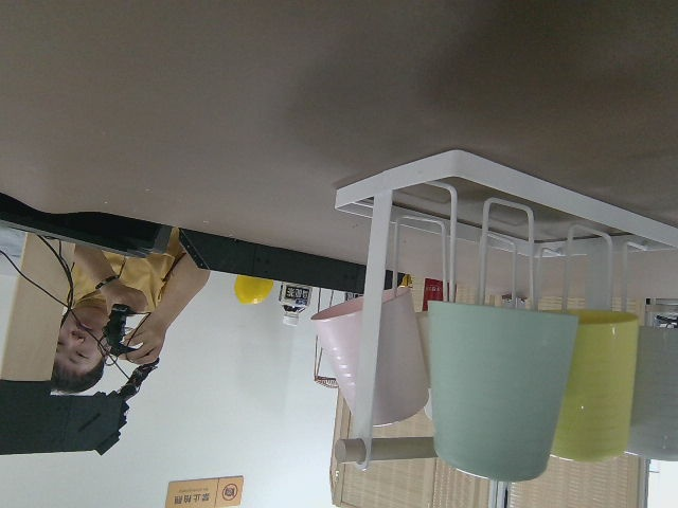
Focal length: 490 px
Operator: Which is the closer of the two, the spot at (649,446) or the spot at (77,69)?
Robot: Going with the spot at (77,69).
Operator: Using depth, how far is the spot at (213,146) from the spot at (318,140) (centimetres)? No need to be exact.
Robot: That's roughly 7 centimeters.
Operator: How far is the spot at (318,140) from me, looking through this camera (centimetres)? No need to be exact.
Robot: The spot at (318,140) sits about 27 centimeters away.
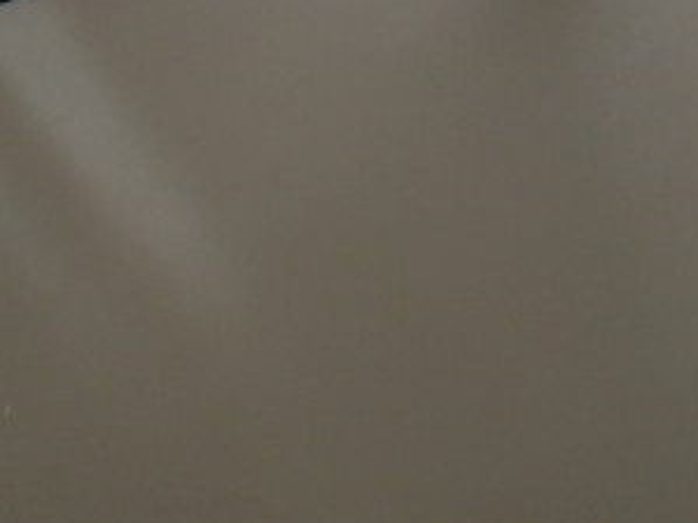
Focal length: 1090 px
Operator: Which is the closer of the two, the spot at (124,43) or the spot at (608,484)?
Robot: Going with the spot at (608,484).
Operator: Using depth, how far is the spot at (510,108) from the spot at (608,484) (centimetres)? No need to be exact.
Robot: That's roughly 18 centimeters.
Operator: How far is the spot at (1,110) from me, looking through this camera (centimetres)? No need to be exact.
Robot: The spot at (1,110) sits about 52 centimeters away.
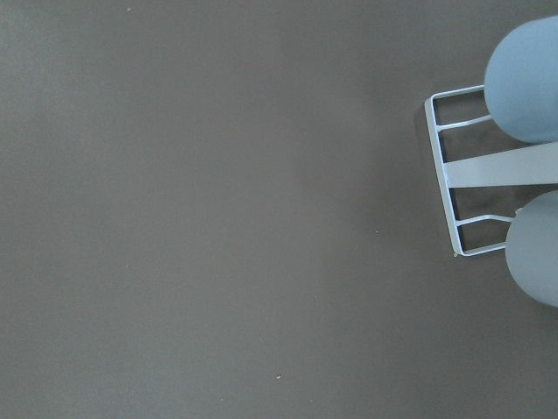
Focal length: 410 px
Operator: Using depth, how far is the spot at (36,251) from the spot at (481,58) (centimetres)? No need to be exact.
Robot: That's roughly 40 centimeters.
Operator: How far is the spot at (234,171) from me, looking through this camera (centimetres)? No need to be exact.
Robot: The spot at (234,171) sits about 33 centimeters away.
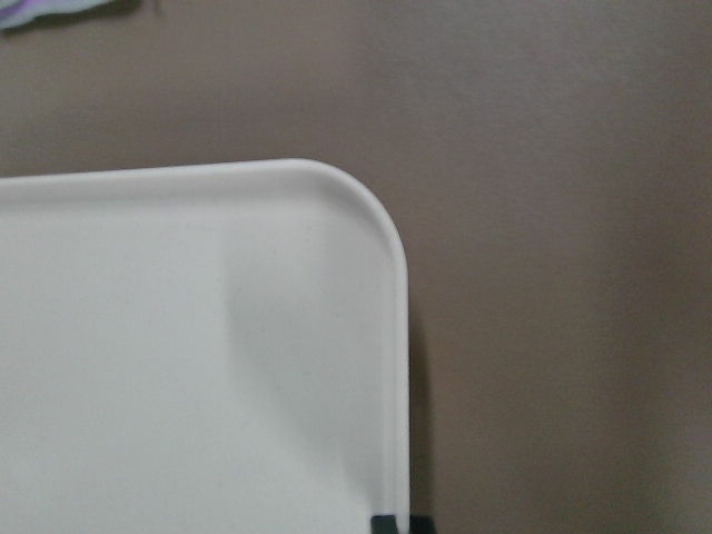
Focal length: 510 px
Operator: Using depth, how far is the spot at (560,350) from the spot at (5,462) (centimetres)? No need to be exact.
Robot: That's roughly 24 centimeters.
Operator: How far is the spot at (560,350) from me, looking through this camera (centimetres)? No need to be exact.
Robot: The spot at (560,350) sits about 21 centimeters away.
